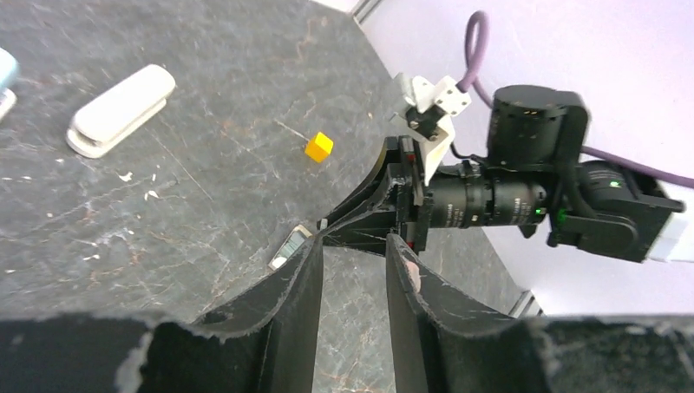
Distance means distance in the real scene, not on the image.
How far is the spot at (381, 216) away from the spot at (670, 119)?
55.5 centimetres
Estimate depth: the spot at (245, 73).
49.9 centimetres
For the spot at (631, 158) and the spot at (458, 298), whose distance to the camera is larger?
the spot at (631, 158)
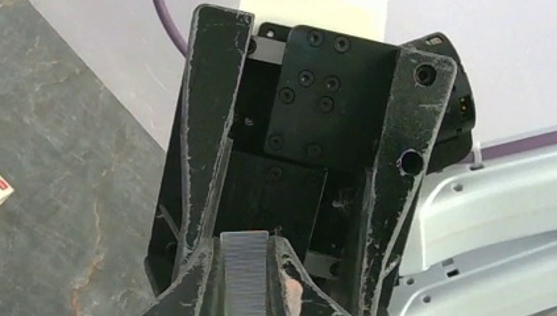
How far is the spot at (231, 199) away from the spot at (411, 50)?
8.5 centimetres
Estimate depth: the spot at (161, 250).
20.9 centimetres
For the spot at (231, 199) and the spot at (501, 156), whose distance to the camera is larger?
the spot at (501, 156)
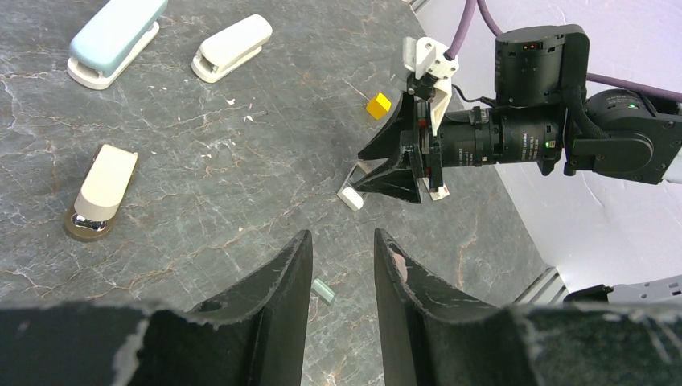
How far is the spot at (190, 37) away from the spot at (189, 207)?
19.5 centimetres
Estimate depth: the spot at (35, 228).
21.8 centimetres
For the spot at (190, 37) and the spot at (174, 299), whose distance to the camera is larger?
the spot at (190, 37)
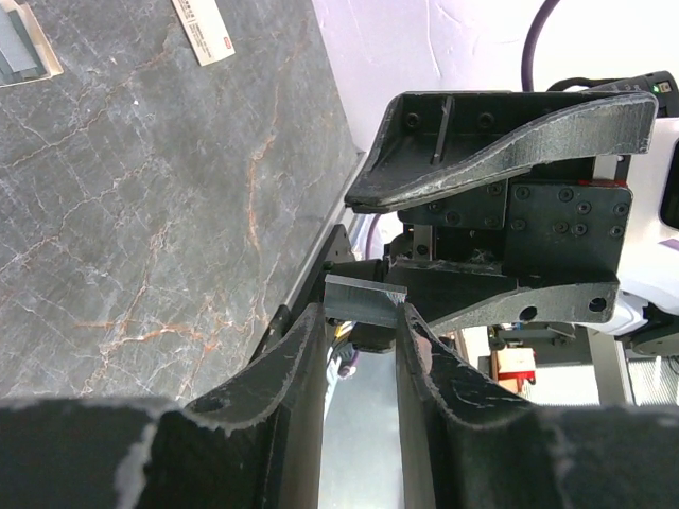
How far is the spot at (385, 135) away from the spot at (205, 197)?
19.2 centimetres
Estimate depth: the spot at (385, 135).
17.1 centimetres
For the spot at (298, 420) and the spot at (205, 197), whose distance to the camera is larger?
the spot at (205, 197)
